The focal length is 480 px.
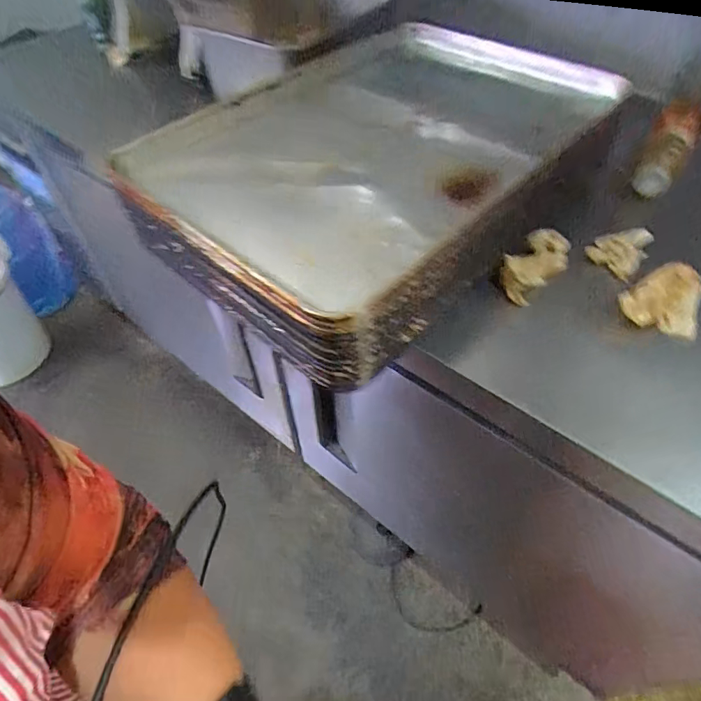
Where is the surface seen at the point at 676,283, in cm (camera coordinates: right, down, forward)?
(38.9, -8.0, 57.6)

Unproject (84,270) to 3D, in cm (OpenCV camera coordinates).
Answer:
(-80.8, -24.5, 146.6)

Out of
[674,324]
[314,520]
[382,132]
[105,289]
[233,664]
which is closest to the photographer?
[233,664]

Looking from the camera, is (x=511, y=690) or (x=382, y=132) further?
(x=511, y=690)

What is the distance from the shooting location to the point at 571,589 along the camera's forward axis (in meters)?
1.007

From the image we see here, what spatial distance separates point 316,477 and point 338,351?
3.092 feet

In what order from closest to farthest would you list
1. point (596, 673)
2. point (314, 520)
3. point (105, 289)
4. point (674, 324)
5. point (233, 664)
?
1. point (233, 664)
2. point (674, 324)
3. point (596, 673)
4. point (314, 520)
5. point (105, 289)

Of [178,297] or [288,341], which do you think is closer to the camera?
[288,341]

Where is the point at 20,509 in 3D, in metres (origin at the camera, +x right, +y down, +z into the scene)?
(-0.157, 0.076, 0.229)

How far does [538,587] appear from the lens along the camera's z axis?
1.031 m

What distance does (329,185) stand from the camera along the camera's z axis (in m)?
0.578

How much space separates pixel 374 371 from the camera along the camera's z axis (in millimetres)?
483

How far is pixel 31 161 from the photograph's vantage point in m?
1.080

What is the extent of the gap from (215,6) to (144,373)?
3.912 ft

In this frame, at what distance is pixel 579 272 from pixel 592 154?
16.5cm

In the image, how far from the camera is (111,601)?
0.289m

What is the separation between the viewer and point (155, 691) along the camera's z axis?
0.280 meters

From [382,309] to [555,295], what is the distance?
1.144 feet

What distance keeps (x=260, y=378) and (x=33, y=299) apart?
99.6cm

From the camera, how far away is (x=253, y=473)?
4.575 feet

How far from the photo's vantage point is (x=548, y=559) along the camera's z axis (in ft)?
3.351

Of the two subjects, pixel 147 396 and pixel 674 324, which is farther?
pixel 147 396

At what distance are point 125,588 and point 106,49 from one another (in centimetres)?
114.8
